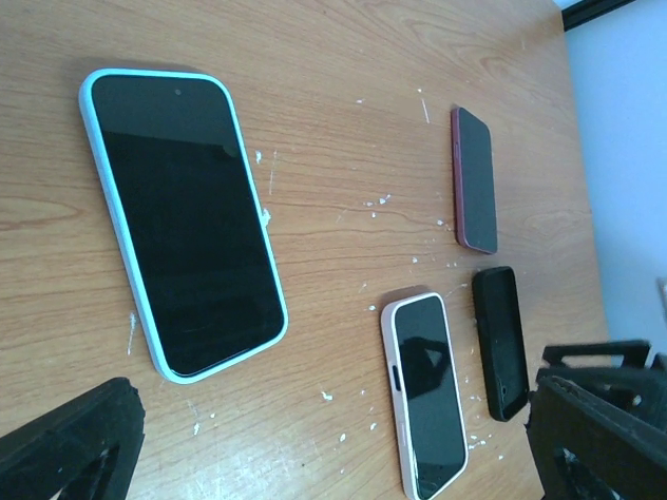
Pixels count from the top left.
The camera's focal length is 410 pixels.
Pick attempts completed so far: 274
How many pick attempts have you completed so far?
I have completed 274 pick attempts so far.
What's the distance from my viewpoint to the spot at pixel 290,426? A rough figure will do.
About 245 millimetres.
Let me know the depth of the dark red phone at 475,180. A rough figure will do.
The depth is 423 millimetres.
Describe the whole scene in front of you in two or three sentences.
Several phones with dark screens lie face up on a worn wood-grain surface, along with what looks like an empty black phone case. The surface has white scuffs and chipped spots, and a pale blue area is visible beyond its edge. Dark gripper fingers show at the lower left and lower right.
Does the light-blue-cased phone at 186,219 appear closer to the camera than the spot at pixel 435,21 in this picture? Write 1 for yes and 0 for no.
1
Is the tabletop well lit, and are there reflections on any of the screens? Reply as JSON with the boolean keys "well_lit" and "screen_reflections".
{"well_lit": true, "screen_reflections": true}
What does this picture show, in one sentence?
It shows a few phones and a black case-like item spread out on a scratched wooden-looking tabletop, with parts of a black gripper at the edges.
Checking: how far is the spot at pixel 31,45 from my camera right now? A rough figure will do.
176 millimetres.
